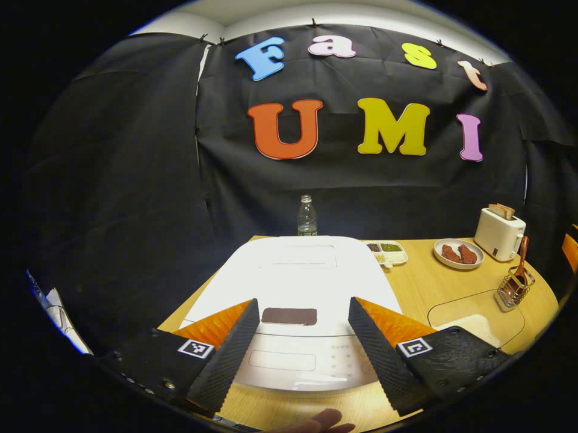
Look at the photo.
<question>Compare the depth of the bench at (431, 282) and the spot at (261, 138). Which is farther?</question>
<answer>the spot at (261, 138)</answer>
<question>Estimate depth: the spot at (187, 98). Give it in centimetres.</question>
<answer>61.2 centimetres</answer>
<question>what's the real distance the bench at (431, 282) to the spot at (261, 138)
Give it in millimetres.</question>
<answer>821 millimetres</answer>
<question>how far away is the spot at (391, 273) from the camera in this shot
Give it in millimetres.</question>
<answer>437 millimetres</answer>
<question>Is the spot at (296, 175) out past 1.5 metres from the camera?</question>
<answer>no</answer>
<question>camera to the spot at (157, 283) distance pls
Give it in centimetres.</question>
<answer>60.5 centimetres</answer>
